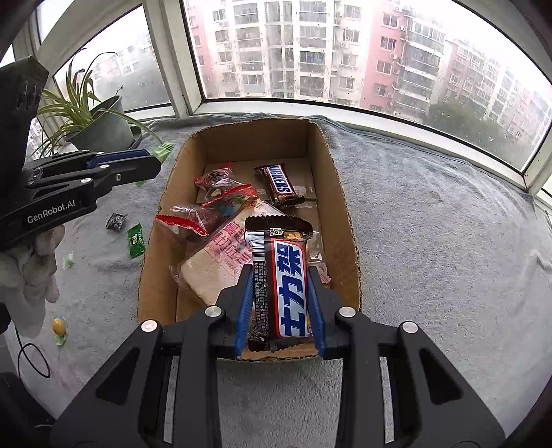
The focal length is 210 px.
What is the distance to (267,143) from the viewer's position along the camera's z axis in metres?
0.281

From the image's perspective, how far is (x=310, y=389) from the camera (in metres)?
0.143

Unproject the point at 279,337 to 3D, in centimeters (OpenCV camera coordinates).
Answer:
(0.1, 5.9, 9.3)

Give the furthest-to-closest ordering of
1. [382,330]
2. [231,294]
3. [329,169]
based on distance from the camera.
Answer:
[329,169]
[231,294]
[382,330]

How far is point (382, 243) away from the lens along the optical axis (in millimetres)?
221

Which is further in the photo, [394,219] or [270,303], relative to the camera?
[394,219]

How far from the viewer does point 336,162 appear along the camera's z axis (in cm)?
29.6

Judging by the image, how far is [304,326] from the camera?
0.097m

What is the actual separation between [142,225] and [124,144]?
23.0 cm

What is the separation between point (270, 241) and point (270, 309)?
3.7 cm

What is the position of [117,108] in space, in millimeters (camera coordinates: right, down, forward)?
(-312, -214, 286)

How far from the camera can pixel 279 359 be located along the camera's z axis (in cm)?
11.1

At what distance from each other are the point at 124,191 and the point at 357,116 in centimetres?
43.5

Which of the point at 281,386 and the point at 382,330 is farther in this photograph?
the point at 281,386

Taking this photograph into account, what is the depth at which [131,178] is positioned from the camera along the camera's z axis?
0.130 m

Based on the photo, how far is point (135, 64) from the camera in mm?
323

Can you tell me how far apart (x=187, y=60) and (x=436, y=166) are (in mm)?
503

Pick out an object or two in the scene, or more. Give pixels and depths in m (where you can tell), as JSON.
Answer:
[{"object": "dark packet", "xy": [116, 221], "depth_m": 0.249}, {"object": "small green candy", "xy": [69, 260]}, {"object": "box", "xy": [338, 193], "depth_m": 0.188}, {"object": "green packet", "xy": [135, 240], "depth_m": 0.234}, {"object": "pink-lettered bread packet", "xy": [217, 262], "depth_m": 0.177}, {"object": "yellow candy", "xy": [59, 327]}]
